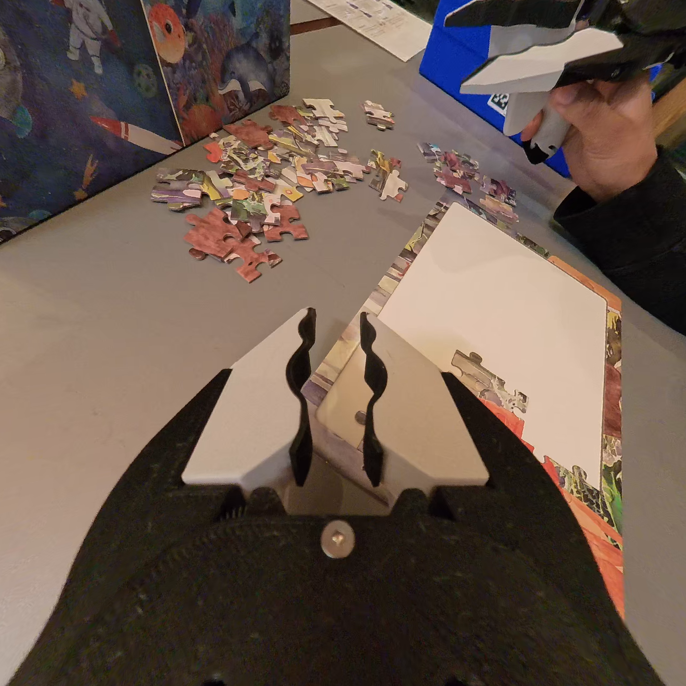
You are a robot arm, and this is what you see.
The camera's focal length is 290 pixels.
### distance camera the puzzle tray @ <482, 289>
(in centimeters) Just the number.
25.0

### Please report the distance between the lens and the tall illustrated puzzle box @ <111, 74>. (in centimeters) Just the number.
16.5

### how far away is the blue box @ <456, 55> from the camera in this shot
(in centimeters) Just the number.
38.5

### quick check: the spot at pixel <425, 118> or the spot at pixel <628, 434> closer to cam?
spot at pixel <628, 434>

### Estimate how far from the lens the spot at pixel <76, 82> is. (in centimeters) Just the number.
15.4

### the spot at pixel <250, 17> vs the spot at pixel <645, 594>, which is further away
spot at pixel <250, 17>

